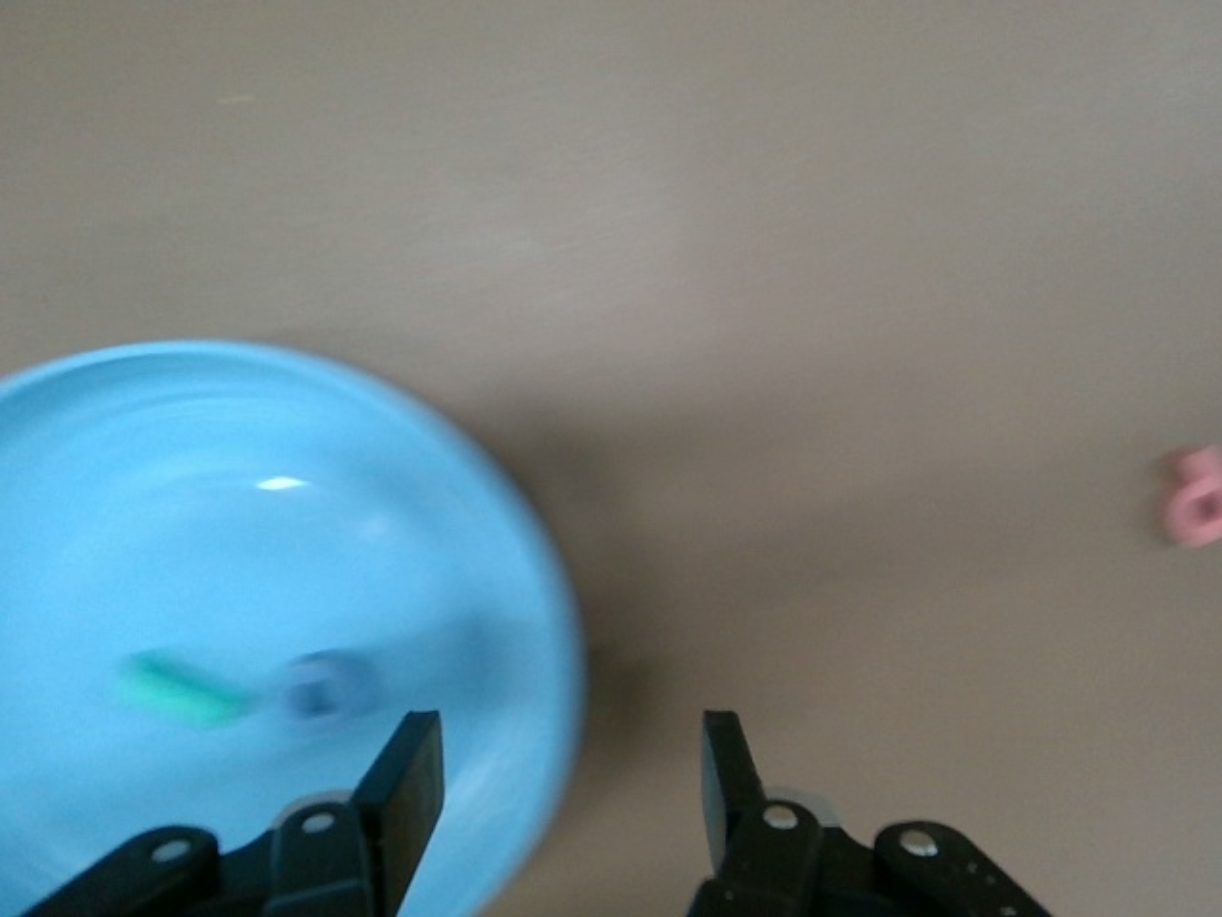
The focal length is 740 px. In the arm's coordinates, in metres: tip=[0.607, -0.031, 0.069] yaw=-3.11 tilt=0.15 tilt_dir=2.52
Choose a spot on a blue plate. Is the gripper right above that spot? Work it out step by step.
Blue plate: pixel (260, 558)
Going straight down, the gripper lands at: (560, 644)
Error right in the picture ≈ -0.089 m
Error up in the picture ≈ 0.025 m
Picture right, in the arm's axes = (cos(yaw), sin(yaw)) = (cos(-3.11), sin(-3.11)) = (-1.000, -0.032)
Picture up, in the arm's axes = (-sin(yaw), cos(yaw)) = (0.032, -1.000)
Move = error right · picture right + error up · picture up = -0.089 · (-1.000, -0.032) + 0.025 · (0.032, -1.000) = (0.090, -0.022) m
Goal = tip + move = (0.607, -0.031) + (0.090, -0.022) = (0.697, -0.053) m
Distance to move = √(0.090² + (-0.022)²) = 0.093 m
Lined up (within 0.02 m)? 0.093 ≥ 0.02, so no
